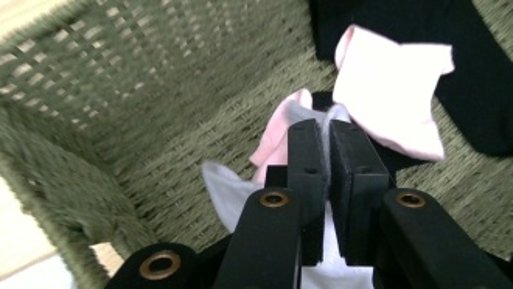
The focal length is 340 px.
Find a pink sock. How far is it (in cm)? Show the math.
Location: (390, 72)
Opposite edges: (335, 87), (431, 97)
Size in pixels = √((431 − 335)² + (97 − 87)²) = 97 px
Real size ≈ 7.8 cm
Distance from the camera = focal length × real size / size in pixels = 340 × 7.8 / 97 = 27.3 cm
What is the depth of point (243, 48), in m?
0.279
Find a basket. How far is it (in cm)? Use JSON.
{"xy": [131, 90], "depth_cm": 24.1}
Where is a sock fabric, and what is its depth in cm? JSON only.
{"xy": [415, 8], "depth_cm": 28.9}
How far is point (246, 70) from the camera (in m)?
0.276
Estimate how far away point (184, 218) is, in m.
0.252
